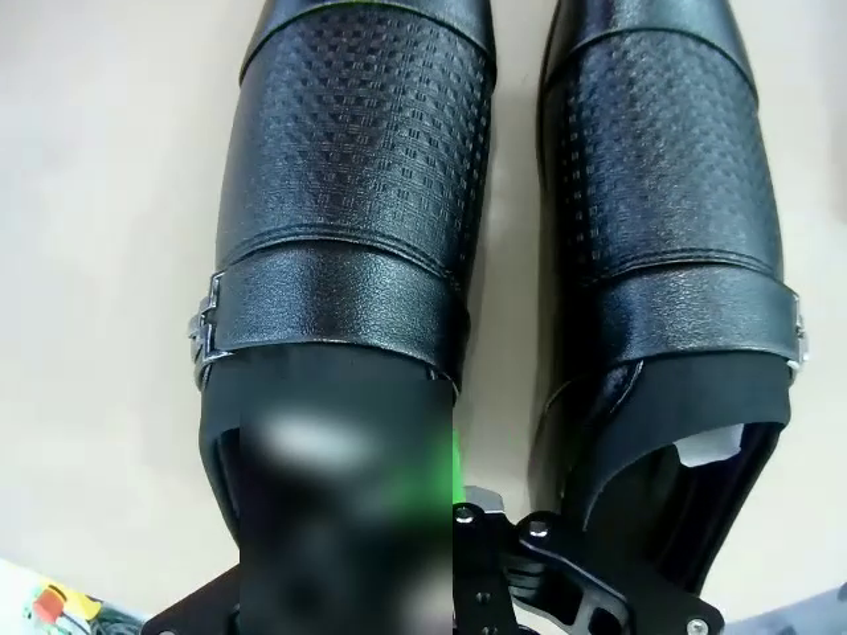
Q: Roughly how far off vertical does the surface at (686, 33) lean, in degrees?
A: 76 degrees
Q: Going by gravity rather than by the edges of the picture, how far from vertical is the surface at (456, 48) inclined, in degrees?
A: 58 degrees
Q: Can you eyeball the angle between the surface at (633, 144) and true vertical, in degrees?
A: 52 degrees
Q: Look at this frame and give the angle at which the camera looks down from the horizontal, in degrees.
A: 72 degrees
